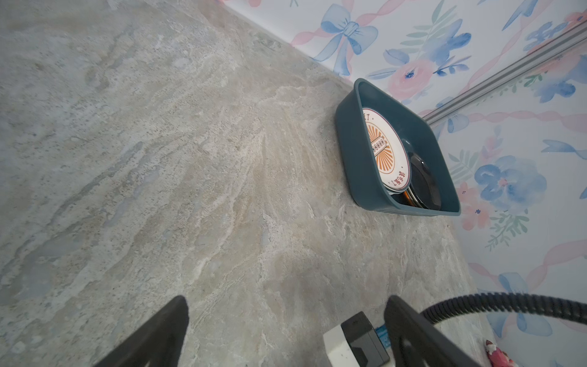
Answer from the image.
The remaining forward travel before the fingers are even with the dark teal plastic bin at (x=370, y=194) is twenty-three centimetres.
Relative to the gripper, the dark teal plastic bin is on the right.
